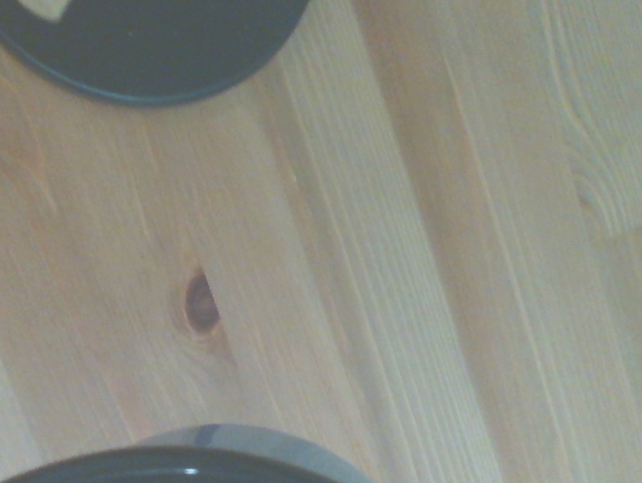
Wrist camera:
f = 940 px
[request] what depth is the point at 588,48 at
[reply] Looks like 46.5 cm.
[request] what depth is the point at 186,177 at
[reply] Looks like 40.5 cm.
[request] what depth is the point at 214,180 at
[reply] Looks like 40.9 cm.
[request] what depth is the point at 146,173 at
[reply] Looks like 39.9 cm.
